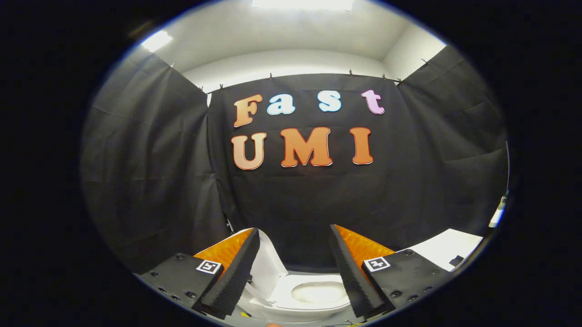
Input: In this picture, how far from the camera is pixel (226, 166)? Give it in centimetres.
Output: approximately 122.3 cm
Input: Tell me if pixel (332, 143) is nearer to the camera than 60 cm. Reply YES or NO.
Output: NO
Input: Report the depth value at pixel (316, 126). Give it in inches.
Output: approximately 42.7 in
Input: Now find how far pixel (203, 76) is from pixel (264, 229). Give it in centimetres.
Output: approximately 225.6 cm
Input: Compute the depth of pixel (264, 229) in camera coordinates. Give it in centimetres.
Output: approximately 116.3 cm
